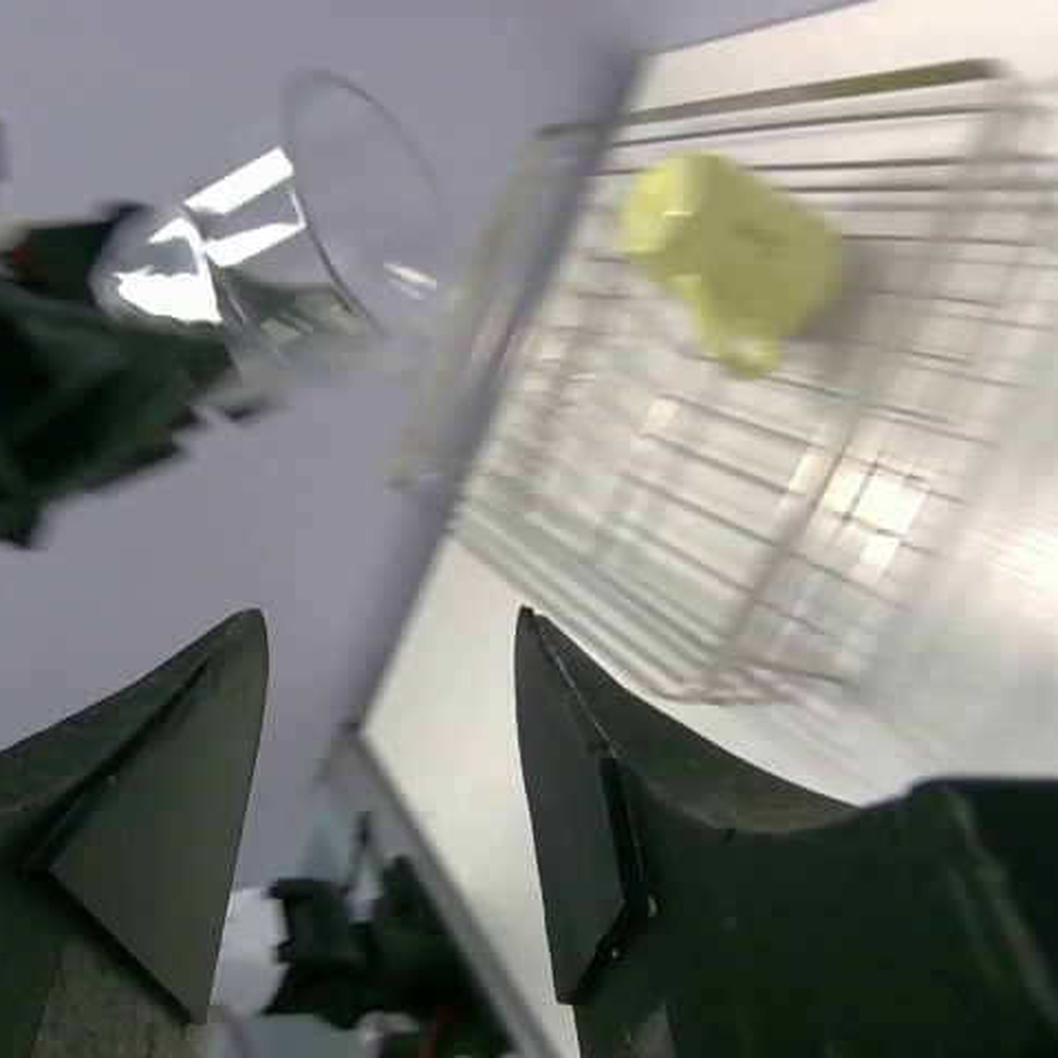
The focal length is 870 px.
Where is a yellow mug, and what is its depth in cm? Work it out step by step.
Location: (750, 258)
Opposite edges: (638, 181), (809, 319)
Size in pixels = √((809 - 638)² + (319 - 181)²) = 220 px
Real size ≈ 12.6 cm
Depth = focal length × real size / size in pixels = 870 × 12.6 / 220 = 49.8 cm
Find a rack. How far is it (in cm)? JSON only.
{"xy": [741, 538], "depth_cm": 53.3}
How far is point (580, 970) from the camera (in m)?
0.089
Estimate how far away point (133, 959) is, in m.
0.083
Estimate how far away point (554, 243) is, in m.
0.821
